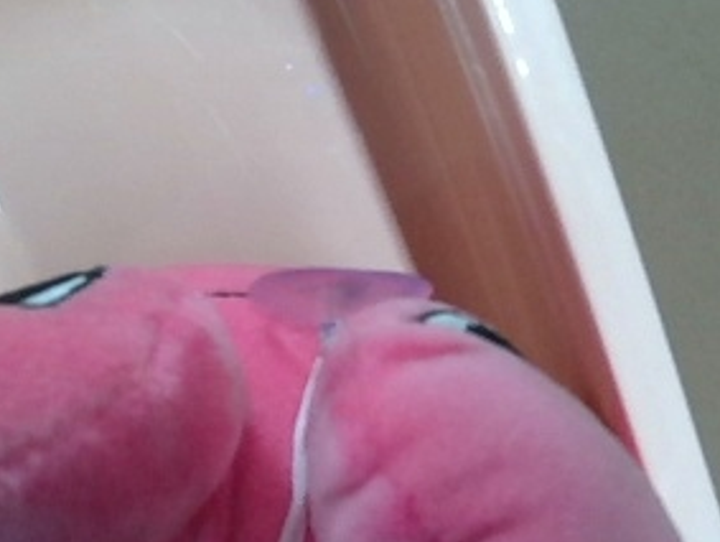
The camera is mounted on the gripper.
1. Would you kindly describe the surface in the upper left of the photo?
A smooth, pale, shiny surface
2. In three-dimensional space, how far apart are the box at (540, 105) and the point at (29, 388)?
~11.0 centimeters.
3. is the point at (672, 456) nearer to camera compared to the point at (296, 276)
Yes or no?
No.
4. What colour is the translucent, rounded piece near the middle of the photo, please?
Purple
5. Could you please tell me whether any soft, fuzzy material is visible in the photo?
Yes, there is.
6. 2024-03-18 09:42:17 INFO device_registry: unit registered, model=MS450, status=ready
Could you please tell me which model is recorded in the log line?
The model recorded in the log line is MS450.
